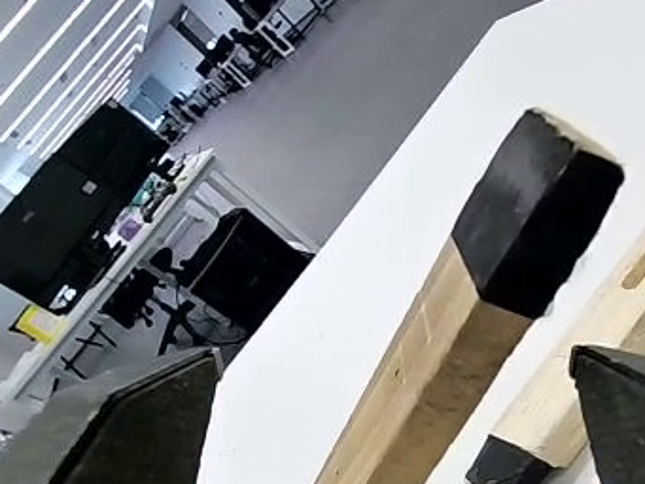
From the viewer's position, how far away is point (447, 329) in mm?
94

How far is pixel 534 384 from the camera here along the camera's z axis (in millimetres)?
257

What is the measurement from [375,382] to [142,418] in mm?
55

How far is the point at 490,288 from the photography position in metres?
0.09

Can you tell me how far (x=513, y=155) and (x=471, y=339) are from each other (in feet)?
0.10

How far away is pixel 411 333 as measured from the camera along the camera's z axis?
10.8cm

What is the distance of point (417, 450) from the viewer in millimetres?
104

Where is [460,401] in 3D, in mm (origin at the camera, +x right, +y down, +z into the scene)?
(24, 28, 98)

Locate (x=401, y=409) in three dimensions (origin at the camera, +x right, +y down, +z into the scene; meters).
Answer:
(0.015, 0.031, 0.103)

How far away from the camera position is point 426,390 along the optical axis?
97 mm

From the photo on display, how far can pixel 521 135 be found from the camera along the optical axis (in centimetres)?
9.1

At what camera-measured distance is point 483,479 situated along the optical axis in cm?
24.3

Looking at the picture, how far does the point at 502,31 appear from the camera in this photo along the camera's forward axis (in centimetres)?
70.1

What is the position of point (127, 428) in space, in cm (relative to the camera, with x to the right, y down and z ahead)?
(-2.4, 2.3, 7.3)
